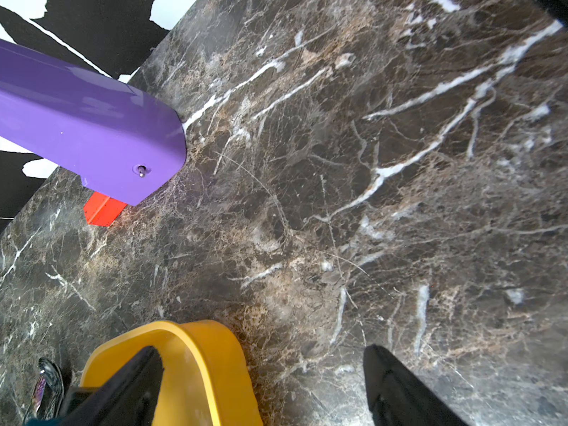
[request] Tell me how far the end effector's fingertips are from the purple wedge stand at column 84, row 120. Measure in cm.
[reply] Approx. 23.2 cm.
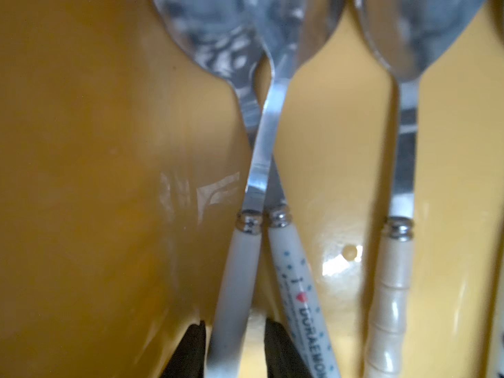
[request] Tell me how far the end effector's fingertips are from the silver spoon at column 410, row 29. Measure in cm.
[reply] Approx. 11.2 cm.
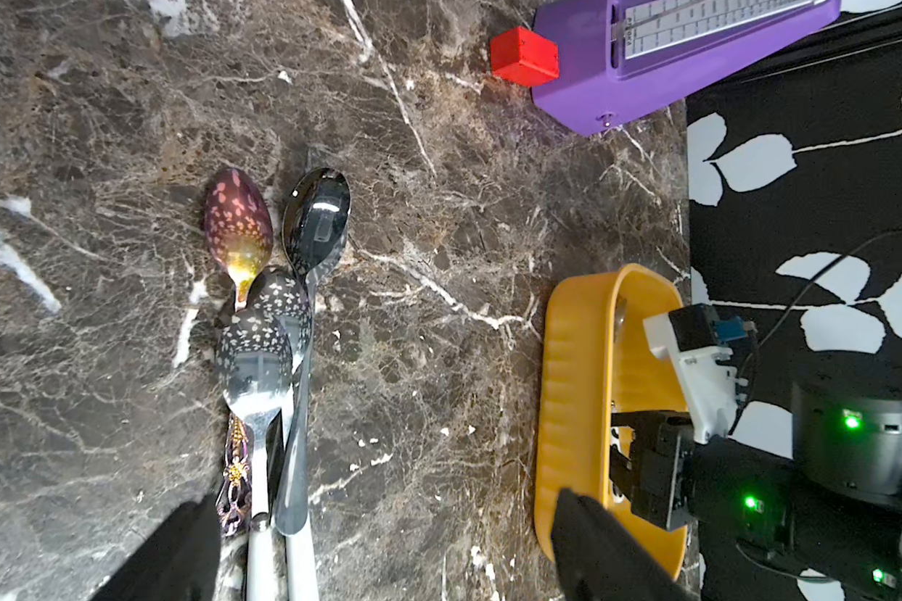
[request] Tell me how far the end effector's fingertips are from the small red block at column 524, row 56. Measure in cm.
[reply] Approx. 36.5 cm.
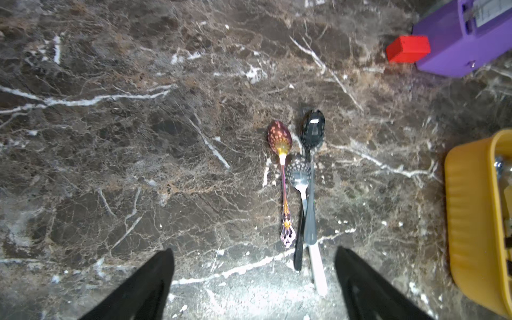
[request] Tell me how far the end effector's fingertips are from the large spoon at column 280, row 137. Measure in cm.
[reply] Approx. 18.1 cm.
